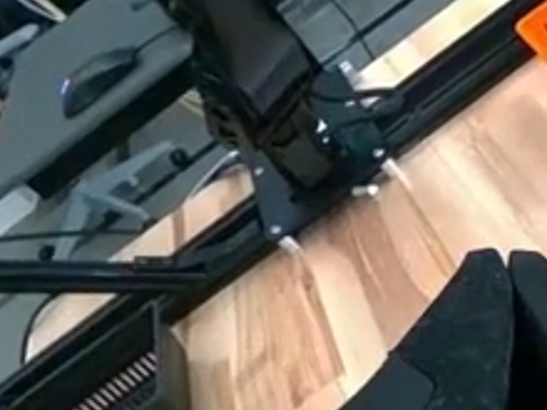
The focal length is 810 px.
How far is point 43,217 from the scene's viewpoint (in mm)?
3246

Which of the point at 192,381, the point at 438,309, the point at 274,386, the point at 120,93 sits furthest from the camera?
the point at 120,93

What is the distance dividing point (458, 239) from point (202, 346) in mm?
237

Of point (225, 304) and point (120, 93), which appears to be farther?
point (120, 93)

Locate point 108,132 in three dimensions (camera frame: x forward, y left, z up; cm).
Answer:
(110.1, 20.7, 9.5)

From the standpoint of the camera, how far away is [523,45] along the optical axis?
0.65 metres

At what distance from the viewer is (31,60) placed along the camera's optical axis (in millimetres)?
1489

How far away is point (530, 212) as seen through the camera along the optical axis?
1.735 ft

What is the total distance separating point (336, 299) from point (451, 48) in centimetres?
26.2

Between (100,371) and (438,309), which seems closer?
(438,309)

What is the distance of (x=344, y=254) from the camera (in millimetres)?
640

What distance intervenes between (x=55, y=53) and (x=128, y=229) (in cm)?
170.3

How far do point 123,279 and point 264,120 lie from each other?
0.19 metres

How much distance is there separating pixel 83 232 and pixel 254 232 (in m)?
2.47

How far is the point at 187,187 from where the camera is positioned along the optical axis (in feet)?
10.04

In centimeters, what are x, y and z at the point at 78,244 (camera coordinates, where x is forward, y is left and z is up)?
(310.9, 67.8, -13.7)

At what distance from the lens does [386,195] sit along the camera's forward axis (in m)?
0.66

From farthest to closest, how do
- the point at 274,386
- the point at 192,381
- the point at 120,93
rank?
the point at 120,93 → the point at 192,381 → the point at 274,386

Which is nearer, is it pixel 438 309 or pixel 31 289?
pixel 438 309

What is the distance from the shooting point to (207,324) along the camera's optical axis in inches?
27.55

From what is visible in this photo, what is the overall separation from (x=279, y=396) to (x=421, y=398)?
20.68 inches

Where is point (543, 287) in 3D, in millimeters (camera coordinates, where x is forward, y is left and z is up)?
(87, -30, -9)

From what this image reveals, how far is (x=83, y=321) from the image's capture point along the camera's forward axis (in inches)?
31.34
